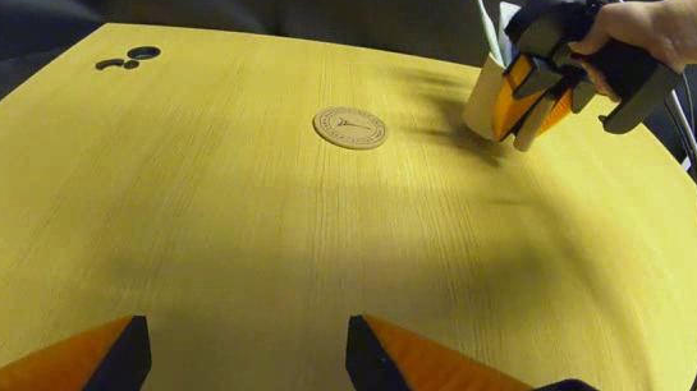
the spot at pixel (322, 40) camera distance = 67.6 cm
the spot at pixel (360, 248) distance from lens = 34.4 cm
lens-to-desk @ (229, 225) distance = 33.1 cm
distance the desk @ (229, 225) to the spot at pixel (322, 40) = 48.7 cm
the spot at pixel (154, 322) depth from viewpoint = 24.5 cm
depth diff the spot at pixel (156, 245) - the spot at pixel (120, 390) = 18.9 cm
straight-line distance the spot at pixel (257, 238) to the spot at pixel (453, 169) = 24.8 cm
